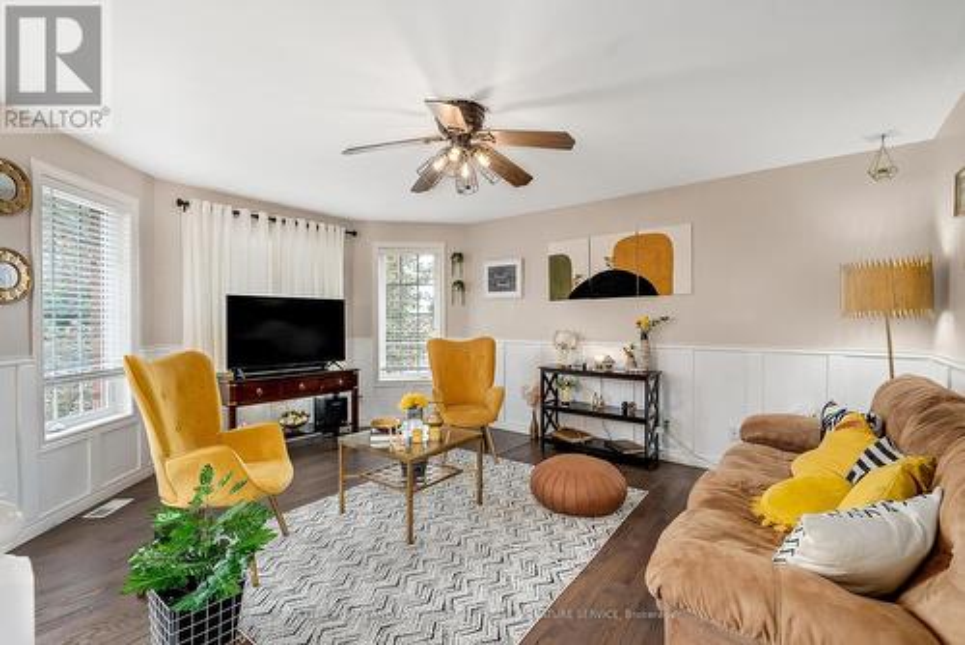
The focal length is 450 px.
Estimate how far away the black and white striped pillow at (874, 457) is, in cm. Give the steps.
Edges: (846, 480), (899, 449)
True size ≈ 23.8 cm
Apparent size = sqrt((899 - 846)^2 + (480 - 449)^2) = 61 px
Distance = focal length * true size / apparent size = 450 * 23.8 / 61 = 175.6 cm
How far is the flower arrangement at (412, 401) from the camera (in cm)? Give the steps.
Edges: (400, 403), (429, 399)
True size ≈ 21.2 cm
Apparent size = sqrt((429 - 400)^2 + (403 - 399)^2) = 29 px
Distance = focal length * true size / apparent size = 450 * 21.2 / 29 = 329.0 cm
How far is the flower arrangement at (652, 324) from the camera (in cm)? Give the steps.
Edges: (640, 339), (668, 315)
True size ≈ 33.8 cm
Apparent size = sqrt((668 - 640)^2 + (339 - 315)^2) = 37 px
Distance = focal length * true size / apparent size = 450 * 33.8 / 37 = 411.1 cm
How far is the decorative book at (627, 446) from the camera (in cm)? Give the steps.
Edges: (604, 446), (644, 447)
True size ≈ 36.0 cm
Apparent size = sqrt((644 - 604)^2 + (447 - 446)^2) = 40 px
Distance = focal length * true size / apparent size = 450 * 36.0 / 40 = 405.0 cm
